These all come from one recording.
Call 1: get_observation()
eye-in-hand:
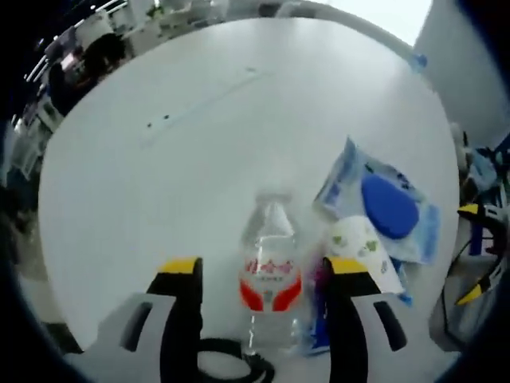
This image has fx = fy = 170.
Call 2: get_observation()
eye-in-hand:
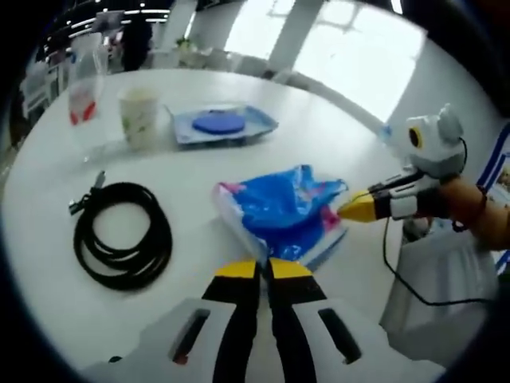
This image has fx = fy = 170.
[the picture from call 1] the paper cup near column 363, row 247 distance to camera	11 cm
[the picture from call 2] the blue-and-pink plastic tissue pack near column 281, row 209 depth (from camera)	14 cm
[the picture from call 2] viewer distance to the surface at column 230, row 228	17 cm
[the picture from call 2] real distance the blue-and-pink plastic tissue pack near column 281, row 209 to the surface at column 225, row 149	16 cm
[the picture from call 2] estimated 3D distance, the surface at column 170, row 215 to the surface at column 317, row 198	15 cm
